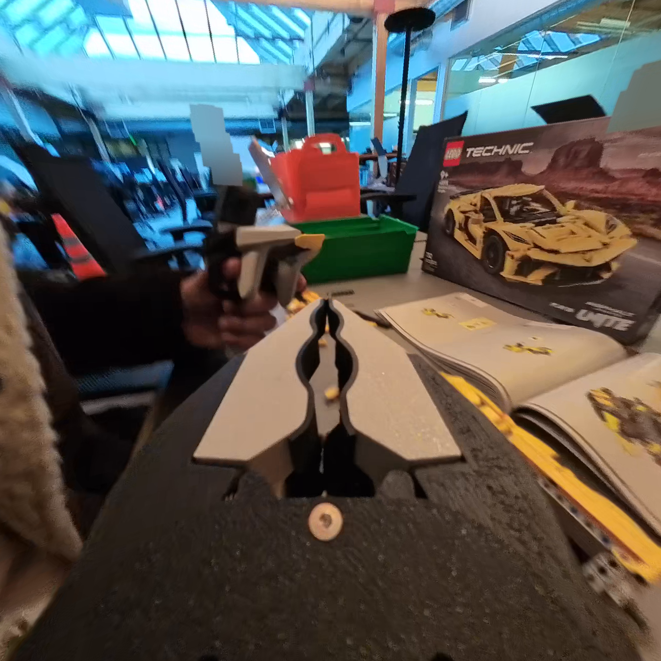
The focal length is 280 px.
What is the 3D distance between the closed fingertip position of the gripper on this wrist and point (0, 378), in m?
0.163

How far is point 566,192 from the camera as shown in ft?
1.281

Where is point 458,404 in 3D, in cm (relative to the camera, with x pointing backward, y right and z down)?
(-7.7, 3.6, 2.1)

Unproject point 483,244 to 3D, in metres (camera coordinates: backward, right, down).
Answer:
(-0.513, 0.283, -0.160)

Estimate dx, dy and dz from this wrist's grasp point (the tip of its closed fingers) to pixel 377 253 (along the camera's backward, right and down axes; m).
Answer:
(-0.462, 0.106, -0.155)

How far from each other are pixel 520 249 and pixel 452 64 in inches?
253.16

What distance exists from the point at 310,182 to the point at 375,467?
1.121m

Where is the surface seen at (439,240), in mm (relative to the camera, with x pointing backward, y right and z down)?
(-598, 234, -195)

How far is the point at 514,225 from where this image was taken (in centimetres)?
46.1

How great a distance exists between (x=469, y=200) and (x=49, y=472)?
643mm

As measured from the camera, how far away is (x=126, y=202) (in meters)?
3.699

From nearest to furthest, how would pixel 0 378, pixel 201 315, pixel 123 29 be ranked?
pixel 0 378, pixel 201 315, pixel 123 29

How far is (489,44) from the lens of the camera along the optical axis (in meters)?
4.140

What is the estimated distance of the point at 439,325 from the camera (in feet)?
1.432

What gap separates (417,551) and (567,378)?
1.140ft

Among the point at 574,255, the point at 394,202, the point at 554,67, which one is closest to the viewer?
the point at 574,255

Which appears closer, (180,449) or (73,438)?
(180,449)

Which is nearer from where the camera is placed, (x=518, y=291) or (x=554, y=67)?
(x=518, y=291)

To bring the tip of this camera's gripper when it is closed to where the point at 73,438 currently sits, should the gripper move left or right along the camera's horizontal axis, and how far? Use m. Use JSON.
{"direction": "left", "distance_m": 0.208}

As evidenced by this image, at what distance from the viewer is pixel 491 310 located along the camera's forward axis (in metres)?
0.473

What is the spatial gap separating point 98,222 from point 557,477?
4.365 feet

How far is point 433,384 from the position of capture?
0.275 feet

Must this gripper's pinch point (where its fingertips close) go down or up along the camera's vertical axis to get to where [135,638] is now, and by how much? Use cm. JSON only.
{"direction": "down", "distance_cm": 5.7}

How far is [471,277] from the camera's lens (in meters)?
0.550

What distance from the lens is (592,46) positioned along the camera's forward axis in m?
3.071

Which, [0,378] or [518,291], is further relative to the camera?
[518,291]

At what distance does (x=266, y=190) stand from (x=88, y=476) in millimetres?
3141
